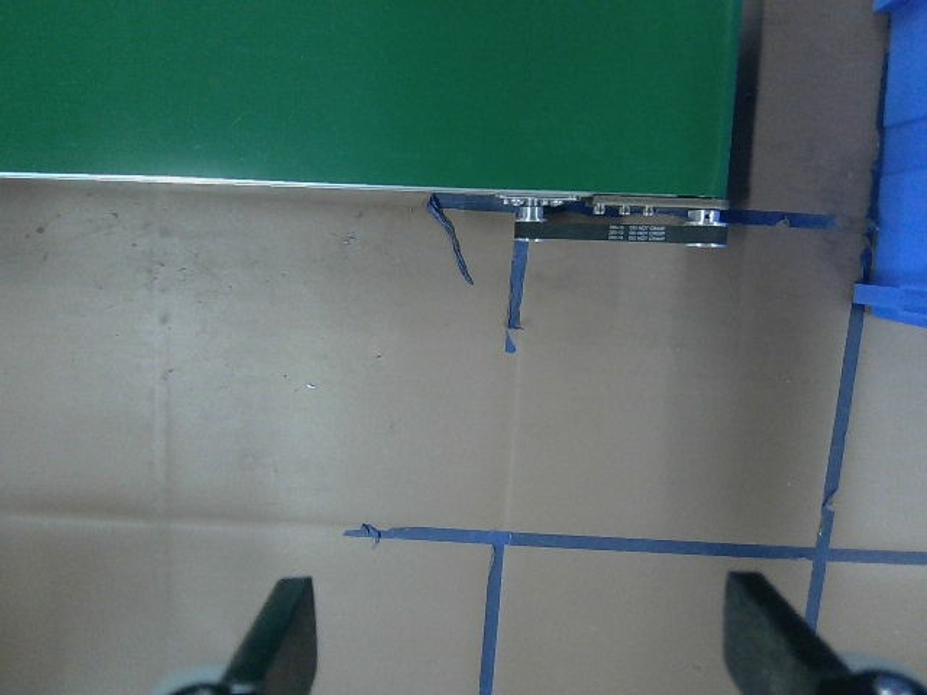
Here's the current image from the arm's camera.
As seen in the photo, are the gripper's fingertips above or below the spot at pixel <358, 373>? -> below
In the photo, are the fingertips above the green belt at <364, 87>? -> no
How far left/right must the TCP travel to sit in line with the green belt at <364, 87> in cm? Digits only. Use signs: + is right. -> -7.1
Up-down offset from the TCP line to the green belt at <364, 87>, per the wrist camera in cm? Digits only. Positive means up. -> 17.9
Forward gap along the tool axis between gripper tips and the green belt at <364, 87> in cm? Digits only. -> 24.3
